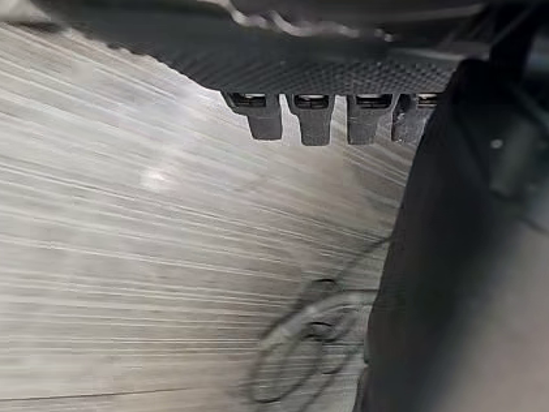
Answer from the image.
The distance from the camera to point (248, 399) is 1186mm.
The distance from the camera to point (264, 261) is 948mm.
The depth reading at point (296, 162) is 845mm.
